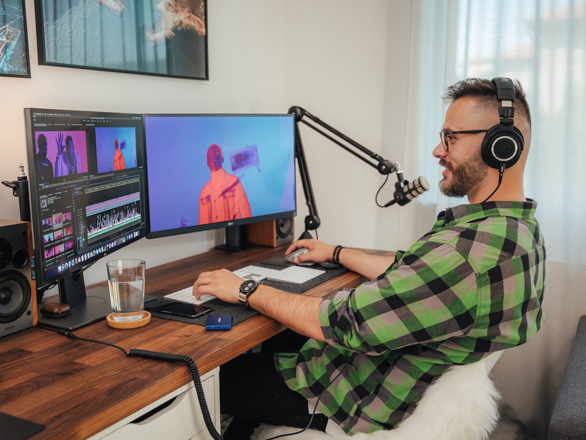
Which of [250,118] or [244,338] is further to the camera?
[250,118]

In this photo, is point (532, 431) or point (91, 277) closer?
point (91, 277)

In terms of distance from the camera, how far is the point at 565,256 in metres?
2.08

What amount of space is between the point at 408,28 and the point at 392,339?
163 cm

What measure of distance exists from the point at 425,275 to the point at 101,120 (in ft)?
2.77

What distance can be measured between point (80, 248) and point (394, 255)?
3.45 ft

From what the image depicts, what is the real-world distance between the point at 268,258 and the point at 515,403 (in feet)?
4.12

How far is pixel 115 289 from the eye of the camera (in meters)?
1.19

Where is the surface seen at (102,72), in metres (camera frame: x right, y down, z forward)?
(-0.58, -0.45, 1.59)

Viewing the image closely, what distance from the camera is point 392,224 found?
2.41 metres

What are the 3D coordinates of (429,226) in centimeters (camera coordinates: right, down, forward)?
(60, 3, 231)

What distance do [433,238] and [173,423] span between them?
0.63 meters

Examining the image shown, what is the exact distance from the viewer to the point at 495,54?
2076 mm

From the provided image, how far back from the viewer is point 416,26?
221 centimetres

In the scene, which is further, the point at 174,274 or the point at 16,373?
the point at 174,274

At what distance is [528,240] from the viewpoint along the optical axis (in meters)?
1.07

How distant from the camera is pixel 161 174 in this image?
1.61 m

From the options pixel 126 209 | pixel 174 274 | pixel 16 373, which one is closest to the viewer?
pixel 16 373

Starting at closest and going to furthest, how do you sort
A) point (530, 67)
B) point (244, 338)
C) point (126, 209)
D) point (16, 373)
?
point (16, 373)
point (244, 338)
point (126, 209)
point (530, 67)

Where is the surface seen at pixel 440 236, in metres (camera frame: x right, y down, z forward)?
(0.30, 0.03, 1.08)

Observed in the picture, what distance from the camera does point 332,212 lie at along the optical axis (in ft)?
8.36

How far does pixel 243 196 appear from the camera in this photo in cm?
190

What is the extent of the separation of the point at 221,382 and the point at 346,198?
128 centimetres
